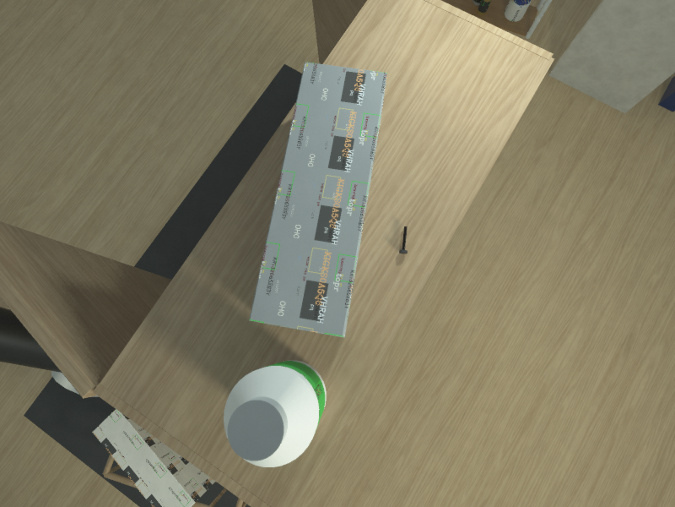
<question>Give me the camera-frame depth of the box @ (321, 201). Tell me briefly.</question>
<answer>About 0.302 metres from the camera.</answer>
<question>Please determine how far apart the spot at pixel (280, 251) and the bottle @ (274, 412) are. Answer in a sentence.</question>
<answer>It's about 0.119 metres.</answer>
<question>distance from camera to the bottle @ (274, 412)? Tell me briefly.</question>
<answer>Looks like 0.213 metres.</answer>
